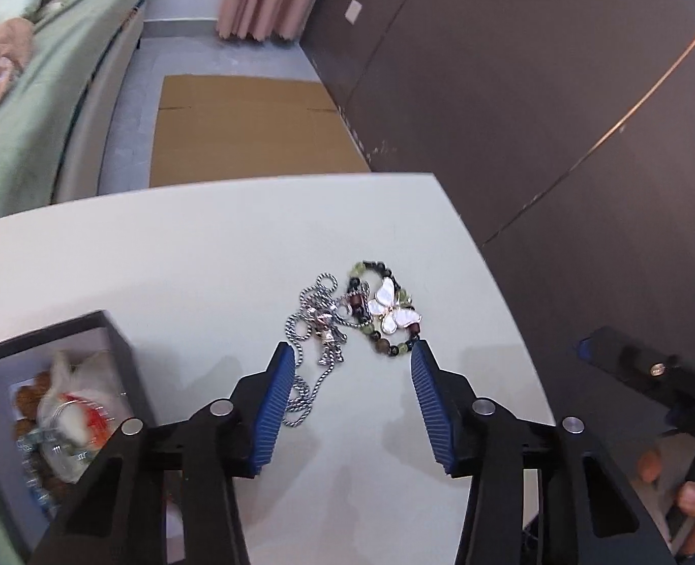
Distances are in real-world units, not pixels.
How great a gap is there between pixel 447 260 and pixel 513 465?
0.241m

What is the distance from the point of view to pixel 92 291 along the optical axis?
149mm

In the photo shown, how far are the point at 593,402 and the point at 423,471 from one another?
1.828 feet

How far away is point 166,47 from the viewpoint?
3.103 feet

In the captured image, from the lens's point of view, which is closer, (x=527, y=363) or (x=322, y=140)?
(x=527, y=363)

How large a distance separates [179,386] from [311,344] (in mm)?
88

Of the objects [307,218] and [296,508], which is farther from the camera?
[307,218]

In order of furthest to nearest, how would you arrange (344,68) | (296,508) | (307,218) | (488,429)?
1. (344,68)
2. (307,218)
3. (296,508)
4. (488,429)

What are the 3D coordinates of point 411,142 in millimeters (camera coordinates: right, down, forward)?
(184, -403, 824)

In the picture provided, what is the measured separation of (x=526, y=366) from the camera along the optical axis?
0.846 feet

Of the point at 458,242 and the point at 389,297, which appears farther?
the point at 458,242

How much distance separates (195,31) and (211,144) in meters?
0.908

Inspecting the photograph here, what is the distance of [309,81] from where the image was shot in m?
1.159

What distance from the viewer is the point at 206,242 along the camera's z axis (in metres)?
0.197

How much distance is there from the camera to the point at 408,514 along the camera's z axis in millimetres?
165

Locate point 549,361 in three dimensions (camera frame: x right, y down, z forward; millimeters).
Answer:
(441, 178, 567)

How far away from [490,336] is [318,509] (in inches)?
7.92

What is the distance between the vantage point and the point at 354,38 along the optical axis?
93.2cm

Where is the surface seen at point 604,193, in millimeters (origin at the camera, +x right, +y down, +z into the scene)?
(473, -158, 413)

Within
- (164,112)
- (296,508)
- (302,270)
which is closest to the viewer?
(296,508)

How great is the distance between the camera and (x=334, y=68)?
1084 mm

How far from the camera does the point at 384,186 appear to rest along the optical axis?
29.3 cm

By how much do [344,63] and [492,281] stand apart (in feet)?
3.736
